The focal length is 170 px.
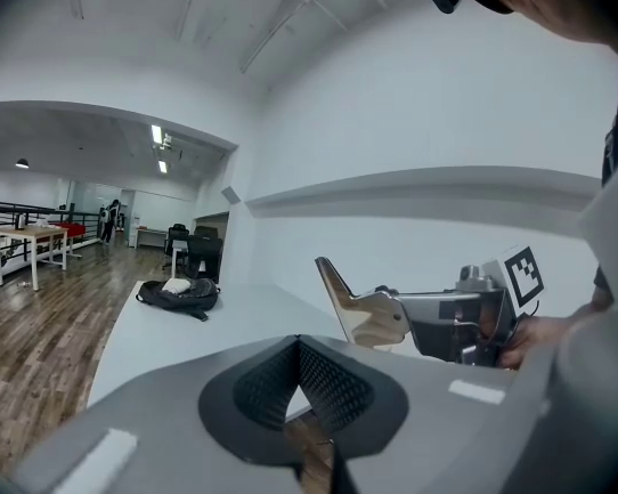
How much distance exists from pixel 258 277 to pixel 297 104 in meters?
1.679

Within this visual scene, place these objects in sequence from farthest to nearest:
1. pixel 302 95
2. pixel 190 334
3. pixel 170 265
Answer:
pixel 170 265 > pixel 302 95 > pixel 190 334

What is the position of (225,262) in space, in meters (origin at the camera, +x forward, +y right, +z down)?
(1.916, -1.001, 0.188)

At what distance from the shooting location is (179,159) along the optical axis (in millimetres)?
3444

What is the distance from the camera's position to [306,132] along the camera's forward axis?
1122 mm

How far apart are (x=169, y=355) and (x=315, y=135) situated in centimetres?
134.2

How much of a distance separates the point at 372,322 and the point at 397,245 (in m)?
0.661

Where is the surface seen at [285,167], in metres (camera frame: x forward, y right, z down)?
(1.247, -0.175, -0.614)

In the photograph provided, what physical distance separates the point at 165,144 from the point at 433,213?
179.42 inches

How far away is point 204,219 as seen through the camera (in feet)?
13.492

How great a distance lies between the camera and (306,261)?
117.9cm

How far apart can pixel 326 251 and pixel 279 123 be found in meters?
1.347

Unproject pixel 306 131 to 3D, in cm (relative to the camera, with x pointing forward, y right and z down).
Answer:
(112.5, -1.4, -83.9)

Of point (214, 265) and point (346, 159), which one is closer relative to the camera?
point (346, 159)

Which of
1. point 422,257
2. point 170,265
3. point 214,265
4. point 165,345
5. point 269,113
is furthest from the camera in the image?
point 170,265

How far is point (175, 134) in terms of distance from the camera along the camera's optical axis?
7.894ft

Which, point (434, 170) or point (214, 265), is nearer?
point (434, 170)

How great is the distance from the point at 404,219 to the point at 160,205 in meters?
6.151

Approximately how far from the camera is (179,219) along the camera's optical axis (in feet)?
14.561

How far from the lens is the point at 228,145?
1.732 metres

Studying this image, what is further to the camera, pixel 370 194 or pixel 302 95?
pixel 302 95

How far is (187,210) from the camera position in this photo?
4570mm

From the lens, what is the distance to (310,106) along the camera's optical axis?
1.134m
